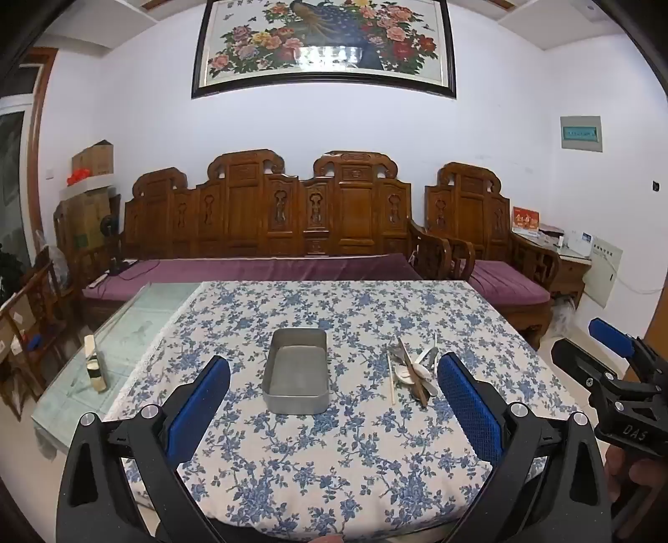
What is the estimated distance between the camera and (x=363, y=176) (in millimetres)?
1492

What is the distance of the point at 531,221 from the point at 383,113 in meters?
1.363

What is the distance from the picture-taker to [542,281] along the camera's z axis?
46.95 inches

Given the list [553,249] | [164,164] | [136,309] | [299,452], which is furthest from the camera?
[164,164]

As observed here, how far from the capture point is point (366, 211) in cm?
153.9

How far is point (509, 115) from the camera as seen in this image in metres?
1.297

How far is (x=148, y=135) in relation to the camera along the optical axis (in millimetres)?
1311

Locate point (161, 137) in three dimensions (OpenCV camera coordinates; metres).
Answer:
(-1.261, -1.072, 1.334)

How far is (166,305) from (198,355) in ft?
1.123

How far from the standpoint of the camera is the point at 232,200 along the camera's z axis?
1498 mm

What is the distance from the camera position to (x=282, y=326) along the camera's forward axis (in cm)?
69.4

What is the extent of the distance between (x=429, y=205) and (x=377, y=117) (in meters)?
0.668

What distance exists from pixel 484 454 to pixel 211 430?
460 mm

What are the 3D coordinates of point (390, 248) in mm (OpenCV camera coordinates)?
(353, -223, 1575)

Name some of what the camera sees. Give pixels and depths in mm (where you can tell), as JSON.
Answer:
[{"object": "side table", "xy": [563, 257]}, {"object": "small gold-and-cream box", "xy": [95, 364]}, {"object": "white tablecloth", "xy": [334, 472], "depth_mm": 322}]

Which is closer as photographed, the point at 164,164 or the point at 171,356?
the point at 171,356

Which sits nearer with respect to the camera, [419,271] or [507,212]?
[419,271]

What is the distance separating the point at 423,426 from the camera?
0.398m
